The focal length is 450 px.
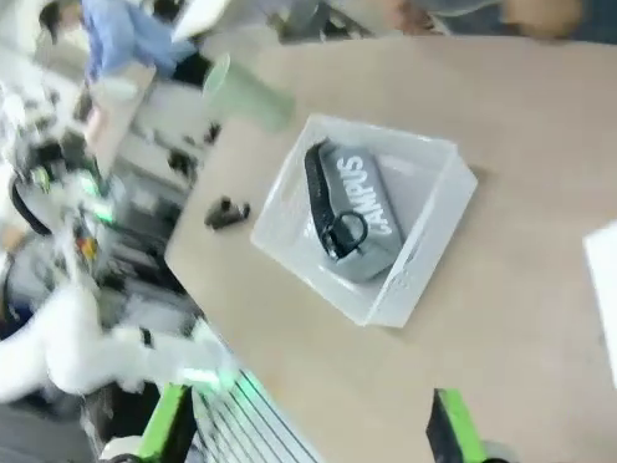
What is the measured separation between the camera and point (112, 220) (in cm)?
214.5

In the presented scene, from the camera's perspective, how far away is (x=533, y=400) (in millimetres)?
359

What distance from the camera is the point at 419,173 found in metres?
0.563

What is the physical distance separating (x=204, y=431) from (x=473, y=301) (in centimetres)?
75.3

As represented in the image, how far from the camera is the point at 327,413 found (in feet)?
1.779

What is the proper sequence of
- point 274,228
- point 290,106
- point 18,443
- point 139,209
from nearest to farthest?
point 274,228
point 290,106
point 139,209
point 18,443

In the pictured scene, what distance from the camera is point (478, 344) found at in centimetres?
42.7

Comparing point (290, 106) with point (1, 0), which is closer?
point (290, 106)

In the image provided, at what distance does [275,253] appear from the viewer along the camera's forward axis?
68.2cm

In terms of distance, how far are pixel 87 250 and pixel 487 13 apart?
2.252 meters

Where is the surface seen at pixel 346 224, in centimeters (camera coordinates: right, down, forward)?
(4.6, -0.8, 54.0)

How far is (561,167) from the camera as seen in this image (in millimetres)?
418

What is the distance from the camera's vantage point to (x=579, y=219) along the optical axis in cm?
38.6

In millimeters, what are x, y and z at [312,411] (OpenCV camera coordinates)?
(7, 236, 562)

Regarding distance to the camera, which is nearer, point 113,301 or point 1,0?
point 113,301

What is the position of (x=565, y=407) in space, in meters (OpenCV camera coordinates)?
(0.230, 0.152, 0.334)

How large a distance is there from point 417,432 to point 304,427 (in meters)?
0.182

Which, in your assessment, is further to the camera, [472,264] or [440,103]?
[440,103]

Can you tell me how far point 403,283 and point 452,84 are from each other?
0.289 m

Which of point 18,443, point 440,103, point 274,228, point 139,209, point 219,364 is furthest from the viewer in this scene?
point 18,443

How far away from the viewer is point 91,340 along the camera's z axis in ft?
2.776

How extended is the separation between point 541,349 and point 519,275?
0.260ft

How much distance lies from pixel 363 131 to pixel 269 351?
1.166 ft
